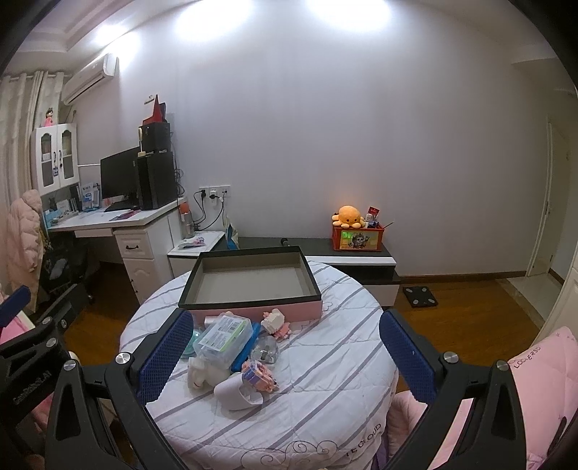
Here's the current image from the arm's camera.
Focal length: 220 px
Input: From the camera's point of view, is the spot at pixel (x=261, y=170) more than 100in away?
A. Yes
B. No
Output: B
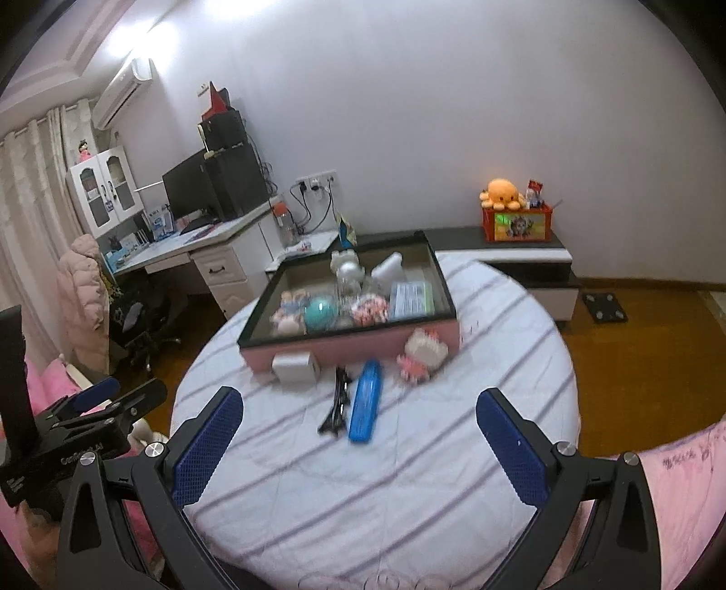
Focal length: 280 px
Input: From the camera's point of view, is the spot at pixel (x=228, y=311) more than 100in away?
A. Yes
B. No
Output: B
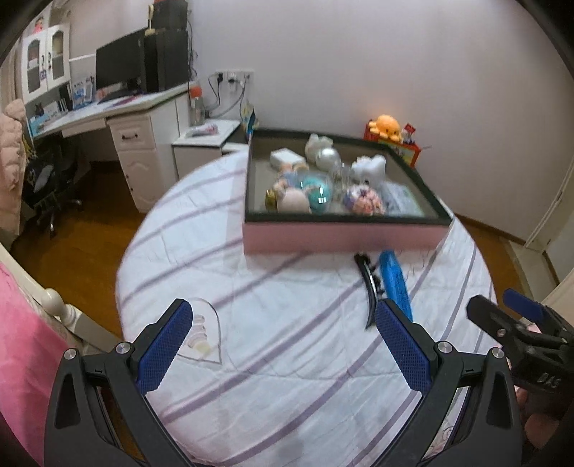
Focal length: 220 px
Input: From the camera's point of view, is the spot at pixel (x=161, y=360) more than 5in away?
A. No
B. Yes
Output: A
